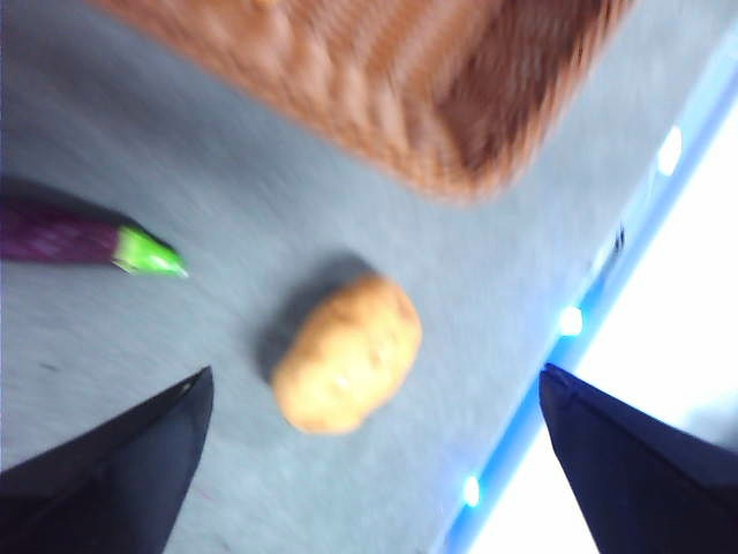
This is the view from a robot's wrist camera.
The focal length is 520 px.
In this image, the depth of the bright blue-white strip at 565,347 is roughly 36.0 cm.
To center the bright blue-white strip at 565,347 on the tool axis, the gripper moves 12.9 cm to the right and 9.9 cm down.
